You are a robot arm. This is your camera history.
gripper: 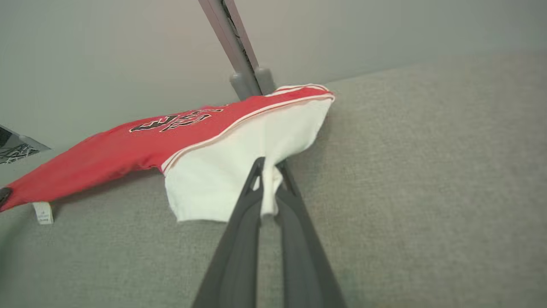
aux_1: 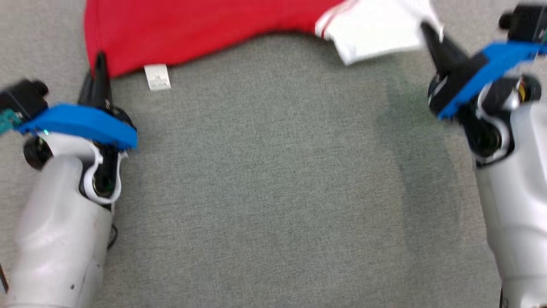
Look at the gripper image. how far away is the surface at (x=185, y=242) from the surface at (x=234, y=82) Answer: about 42.6 centimetres
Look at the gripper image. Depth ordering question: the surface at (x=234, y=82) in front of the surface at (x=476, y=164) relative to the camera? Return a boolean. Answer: false
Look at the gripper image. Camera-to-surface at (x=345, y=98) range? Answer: about 23.4 centimetres
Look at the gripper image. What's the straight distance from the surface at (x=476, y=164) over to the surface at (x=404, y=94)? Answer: about 9.3 centimetres
